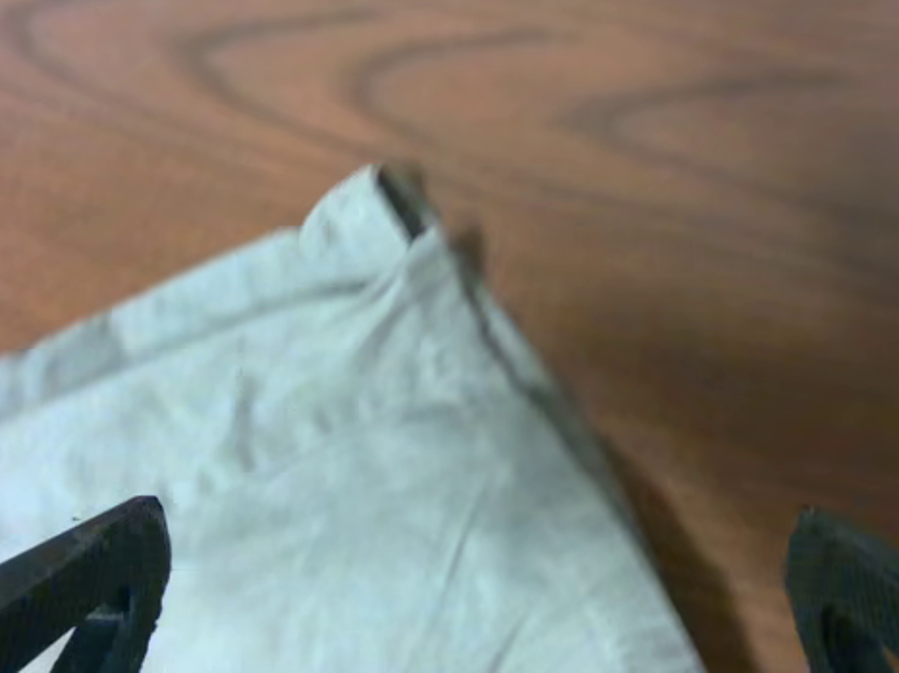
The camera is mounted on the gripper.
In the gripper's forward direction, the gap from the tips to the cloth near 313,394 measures 130 millimeters.
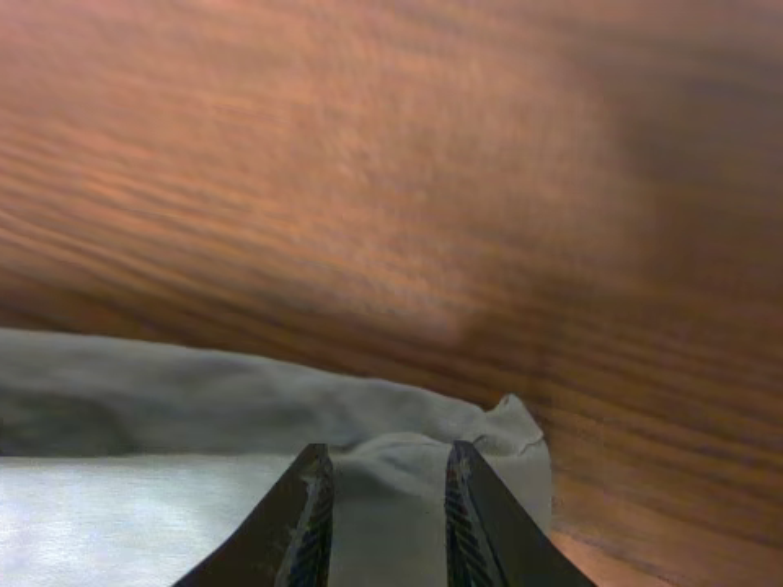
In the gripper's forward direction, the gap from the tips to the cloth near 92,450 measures 57 millimeters.
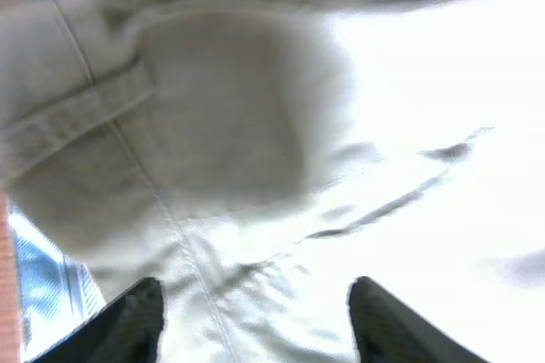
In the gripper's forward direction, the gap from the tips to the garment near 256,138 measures 65 millimeters.
